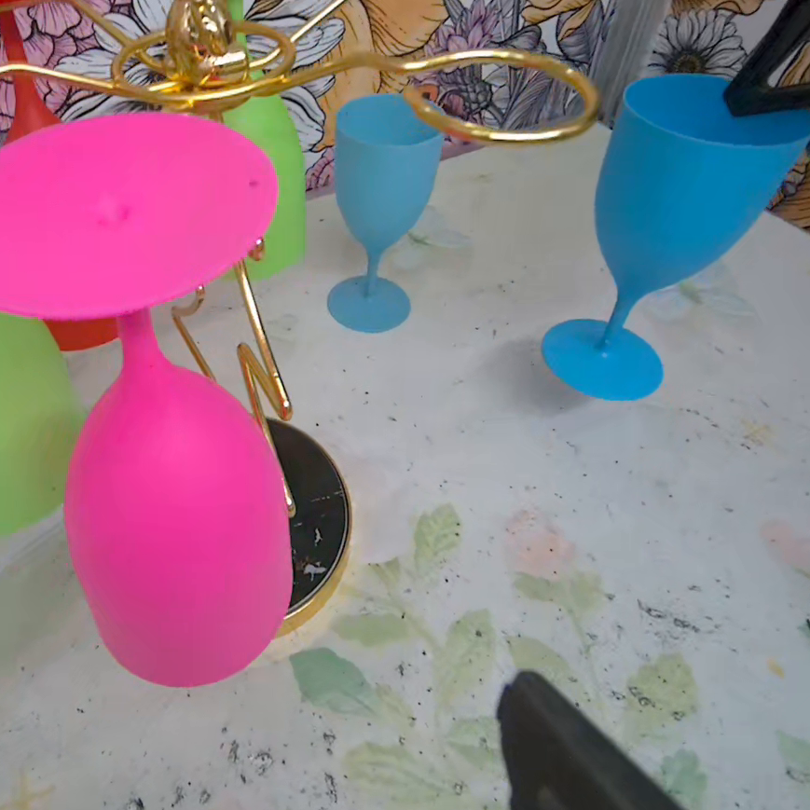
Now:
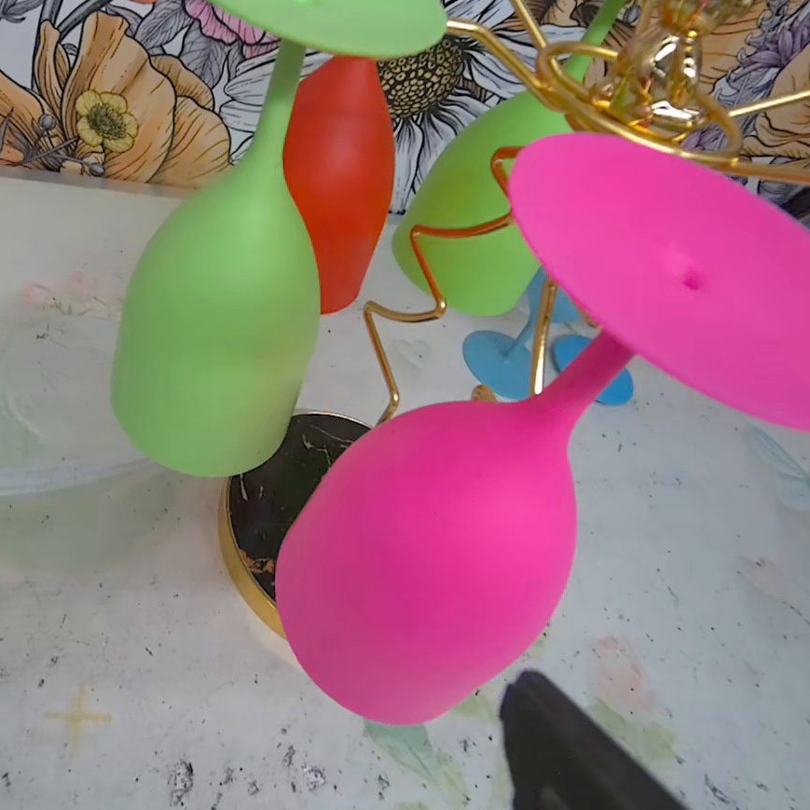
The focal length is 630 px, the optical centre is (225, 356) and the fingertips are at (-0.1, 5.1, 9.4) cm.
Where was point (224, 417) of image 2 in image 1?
out of view
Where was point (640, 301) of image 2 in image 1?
[66, 258]
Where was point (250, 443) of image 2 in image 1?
[39, 485]
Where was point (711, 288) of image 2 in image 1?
[136, 215]
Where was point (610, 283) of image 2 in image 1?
[32, 260]
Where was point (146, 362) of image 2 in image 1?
out of view
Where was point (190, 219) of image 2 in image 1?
out of view
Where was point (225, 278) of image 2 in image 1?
out of view
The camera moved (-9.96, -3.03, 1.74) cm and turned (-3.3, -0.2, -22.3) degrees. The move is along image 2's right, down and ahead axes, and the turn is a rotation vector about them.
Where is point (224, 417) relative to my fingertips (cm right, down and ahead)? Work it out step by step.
Match in image 1: out of view, so can't triangulate
Estimated depth ≈ 23.6 cm
Right of the camera ≈ 0.0 cm
Down from the camera ≈ 2.1 cm
Offset = (right, down, depth) - fingertips = (0.0, 2.1, 23.6) - (-0.1, 5.1, 9.4) = (0.1, -3.0, 14.2) cm
Between the fingers? no
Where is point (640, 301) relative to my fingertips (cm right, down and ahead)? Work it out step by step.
Match in image 1: (66, 258)
Lens distortion: small
With the camera's turn undone = (66, 258) rotated by (3.3, 0.2, 22.3) degrees = (123, 168)
Shift in x = 123 - 640 = -517 px
Pixels from centre = 123 - 225 = -102 px
Depth = (focal length × move right - pixels from centre × move ahead) / shift = (630 × (-9.96) - (-102) × 1.74) / (-517) = (-6274.8 - (-177.48)) / (-517) = -6097.32 / (-517) = 11.8 cm
Right of the camera = (x - centre x) × depth / focal length = (640 - 225) × 11.8 / 630 = 7.8 cm
Down from the camera = (y - centre y) × depth / focal length = (301 - 356) × 11.8 / 630 = -1.0 cm
Offset = (right, down, depth) - fingertips = (7.8, -1.0, 11.8) - (-0.1, 5.1, 9.4) = (7.9, -6.1, 2.4) cm
Between the fingers? no
